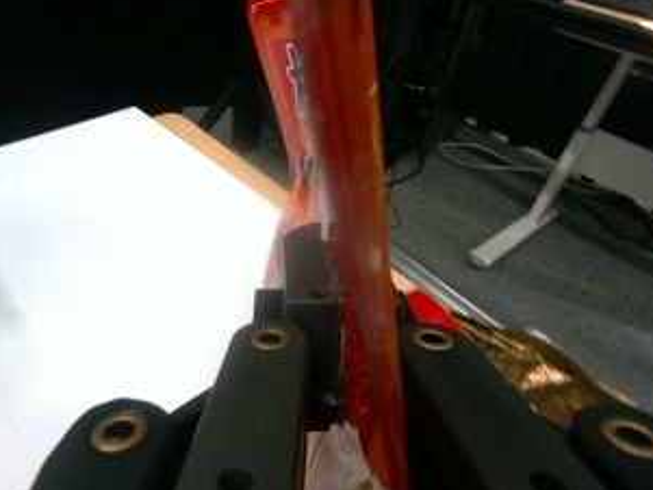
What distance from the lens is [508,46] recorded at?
201.9 cm

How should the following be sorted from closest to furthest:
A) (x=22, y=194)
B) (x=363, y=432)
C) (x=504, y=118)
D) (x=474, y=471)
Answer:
(x=474, y=471)
(x=363, y=432)
(x=22, y=194)
(x=504, y=118)

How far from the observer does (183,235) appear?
54.3cm

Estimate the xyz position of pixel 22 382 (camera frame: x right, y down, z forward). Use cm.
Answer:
(-25.9, 11.8, 37.6)

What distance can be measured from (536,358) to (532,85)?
6.707 ft

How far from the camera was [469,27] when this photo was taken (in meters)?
1.449

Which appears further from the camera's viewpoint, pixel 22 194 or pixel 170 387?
pixel 22 194

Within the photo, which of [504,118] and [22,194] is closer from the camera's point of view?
[22,194]

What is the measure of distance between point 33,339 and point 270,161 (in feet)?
4.715

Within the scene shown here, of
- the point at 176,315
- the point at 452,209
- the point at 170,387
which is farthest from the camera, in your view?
the point at 452,209

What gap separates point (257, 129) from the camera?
1773mm

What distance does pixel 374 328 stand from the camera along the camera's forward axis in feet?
0.226

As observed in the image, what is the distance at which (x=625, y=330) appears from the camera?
1.473 metres

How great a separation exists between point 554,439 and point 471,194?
191.5cm

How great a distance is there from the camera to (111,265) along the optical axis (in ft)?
1.602

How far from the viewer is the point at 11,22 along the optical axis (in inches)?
42.09

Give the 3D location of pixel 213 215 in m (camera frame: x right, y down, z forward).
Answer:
(-0.141, -0.037, 0.576)

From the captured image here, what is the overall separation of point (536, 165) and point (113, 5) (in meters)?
1.734

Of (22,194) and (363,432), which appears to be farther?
(22,194)

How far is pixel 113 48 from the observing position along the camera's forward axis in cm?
132.4

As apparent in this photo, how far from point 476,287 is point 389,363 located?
1506mm

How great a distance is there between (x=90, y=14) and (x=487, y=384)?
1.473 metres

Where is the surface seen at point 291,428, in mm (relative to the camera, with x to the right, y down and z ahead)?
(-4, 22, 55)
